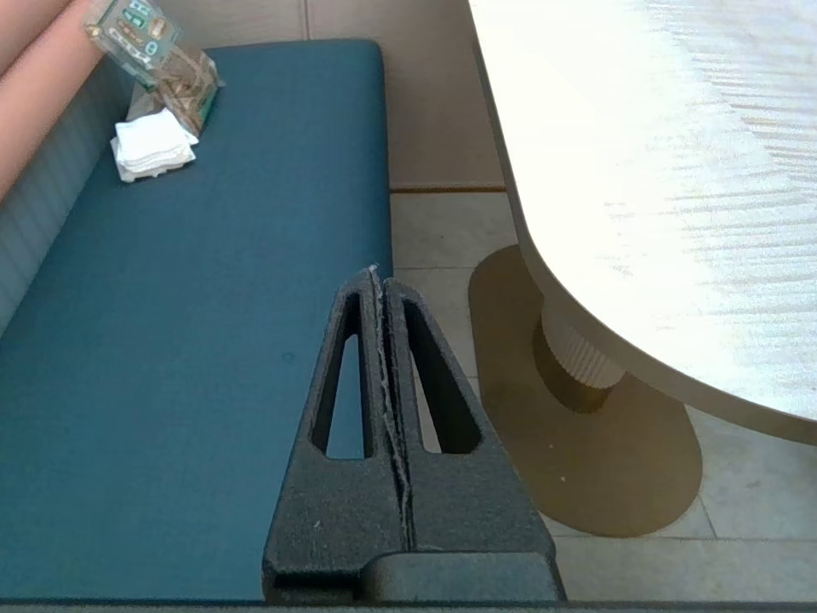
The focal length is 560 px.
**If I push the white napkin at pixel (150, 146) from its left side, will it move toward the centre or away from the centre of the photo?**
toward the centre

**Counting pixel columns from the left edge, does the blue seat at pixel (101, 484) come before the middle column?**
yes

